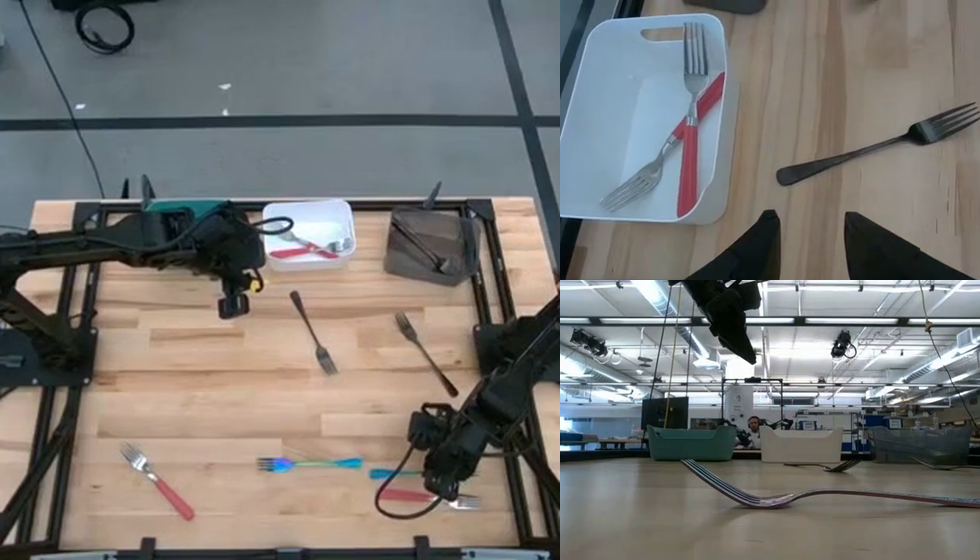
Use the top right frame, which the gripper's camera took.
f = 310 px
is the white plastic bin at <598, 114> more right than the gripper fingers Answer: No
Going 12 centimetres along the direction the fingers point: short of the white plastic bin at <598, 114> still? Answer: Yes
